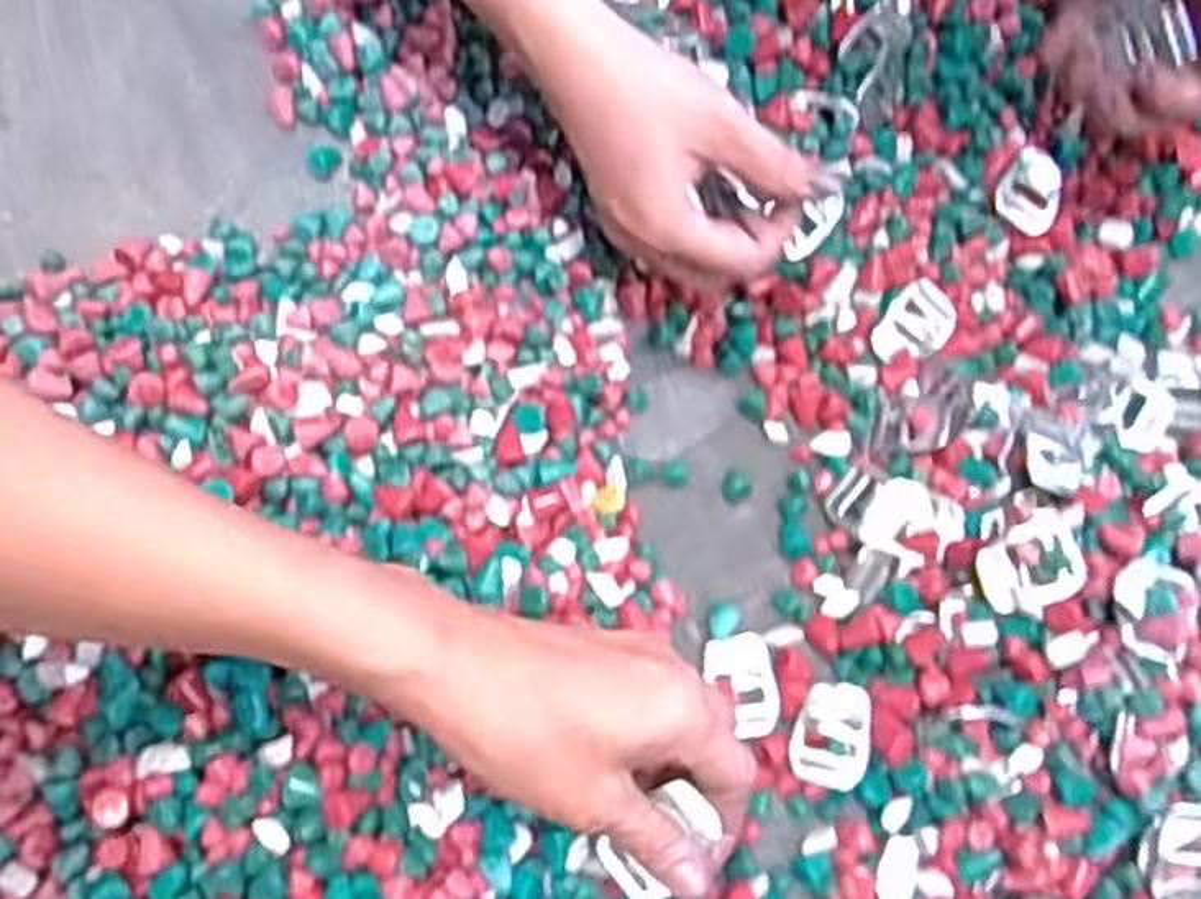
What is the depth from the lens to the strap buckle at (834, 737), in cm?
48.7
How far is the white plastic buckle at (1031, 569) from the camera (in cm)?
47.9
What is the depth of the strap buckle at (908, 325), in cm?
54.8
